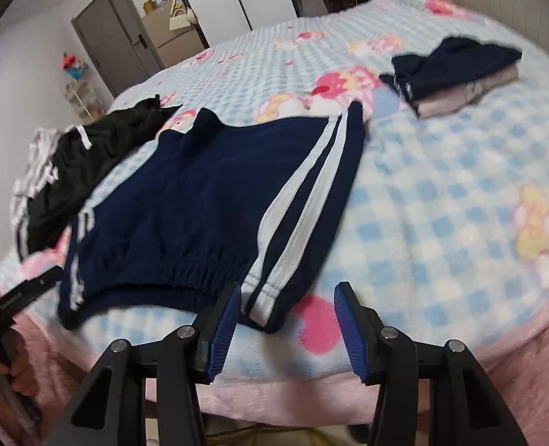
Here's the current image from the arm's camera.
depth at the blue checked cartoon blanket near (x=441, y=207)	13.2 cm
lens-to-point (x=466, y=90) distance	16.3 cm
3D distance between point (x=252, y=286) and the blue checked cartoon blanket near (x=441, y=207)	13.7 cm
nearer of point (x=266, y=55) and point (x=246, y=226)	point (x=246, y=226)
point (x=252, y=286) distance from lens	14.2 cm
